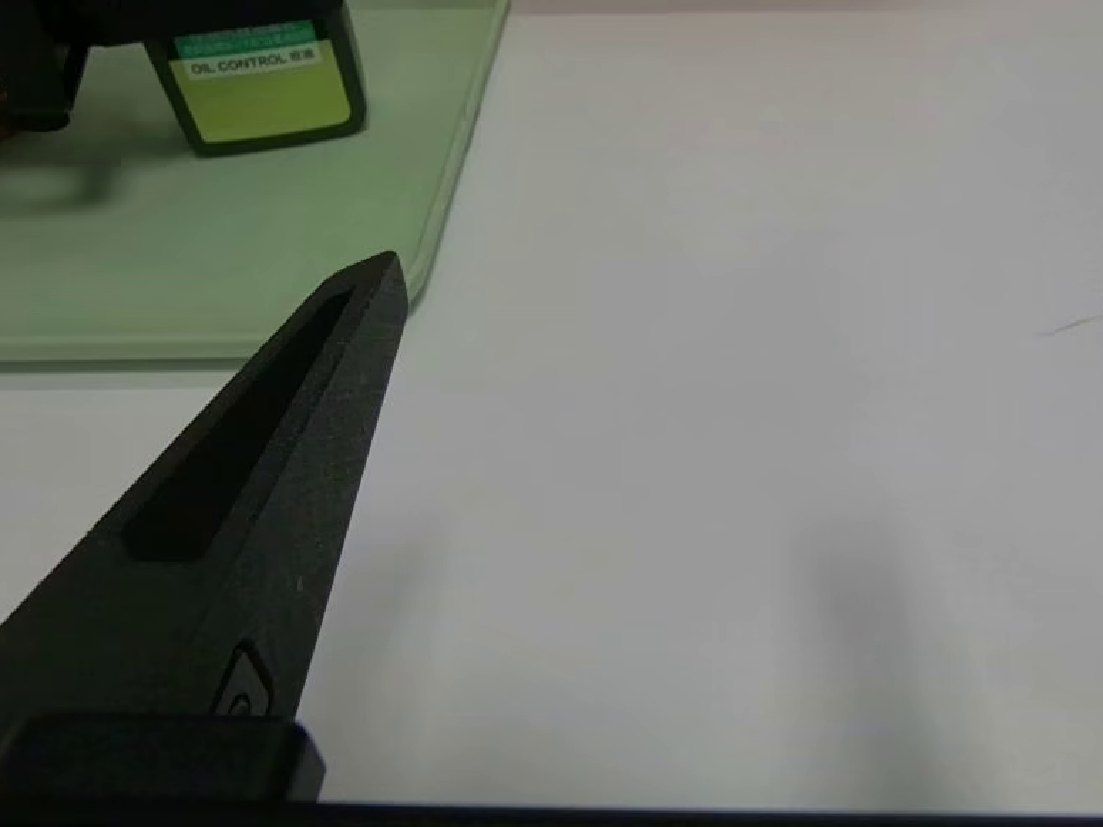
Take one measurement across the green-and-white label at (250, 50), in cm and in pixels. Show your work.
Actual size ~ 4.5 cm
Endpoints: (181, 60), (318, 41)
Size in the image = sqrt((318 - 181)**2 + (60 - 41)**2) = 138 px
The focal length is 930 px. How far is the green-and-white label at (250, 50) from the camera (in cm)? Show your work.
Distance from the camera = focal length * actual size / size in the image = 930 * 4.5 / 138 = 30.3 cm
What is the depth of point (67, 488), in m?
0.228
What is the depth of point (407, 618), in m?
0.202
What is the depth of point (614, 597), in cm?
20.5
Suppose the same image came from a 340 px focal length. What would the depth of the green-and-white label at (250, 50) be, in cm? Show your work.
Distance from the camera = focal length * actual size / size in the image = 340 * 4.5 / 138 = 11.1 cm
